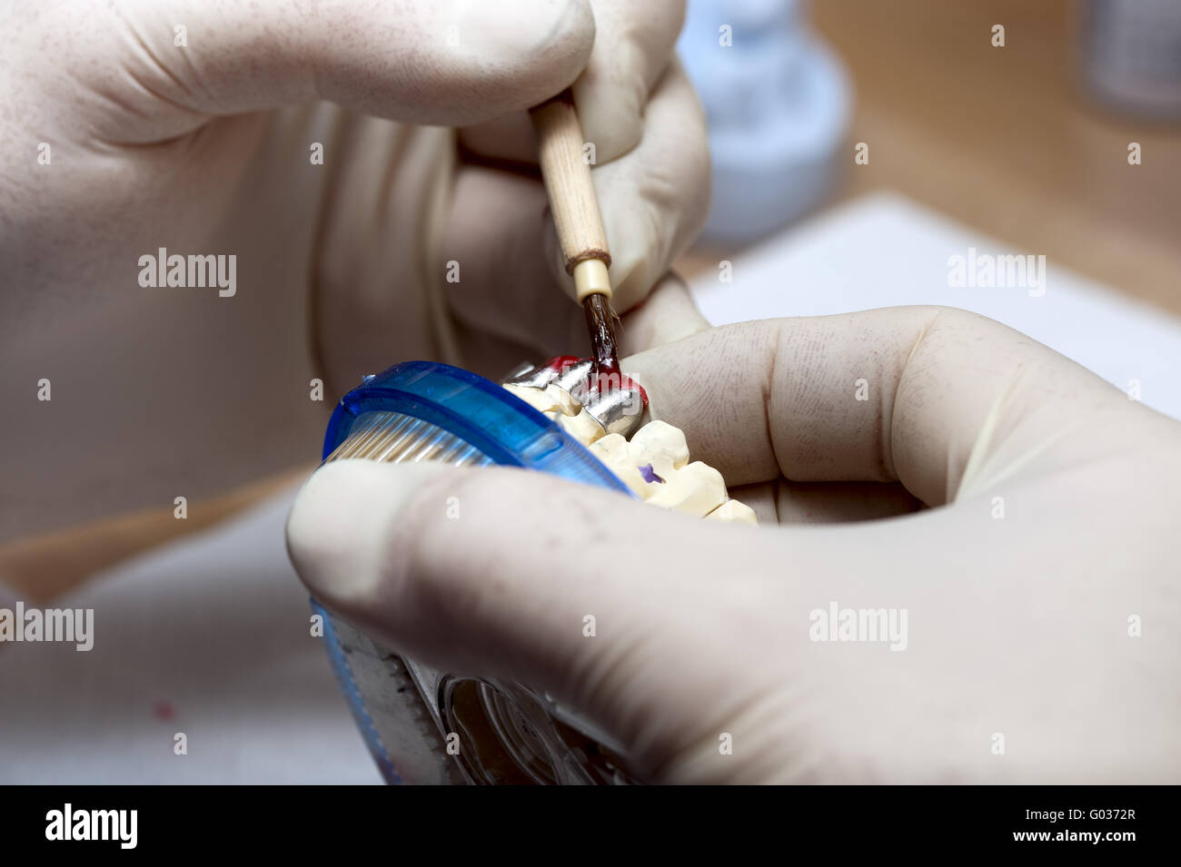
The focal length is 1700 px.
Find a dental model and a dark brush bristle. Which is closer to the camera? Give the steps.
Dental model: pixel (634, 456), depth: about 19.4 cm
Dark brush bristle: pixel (602, 341), depth: about 21.7 cm
Comparison: 19.4 < 21.7
Closer to the camera: dental model
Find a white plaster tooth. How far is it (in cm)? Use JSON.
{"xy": [691, 489], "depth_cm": 19.0}
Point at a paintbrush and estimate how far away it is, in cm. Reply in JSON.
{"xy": [579, 227], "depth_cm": 22.1}
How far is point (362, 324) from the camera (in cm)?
27.9
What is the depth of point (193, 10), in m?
0.220
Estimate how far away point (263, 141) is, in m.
0.256
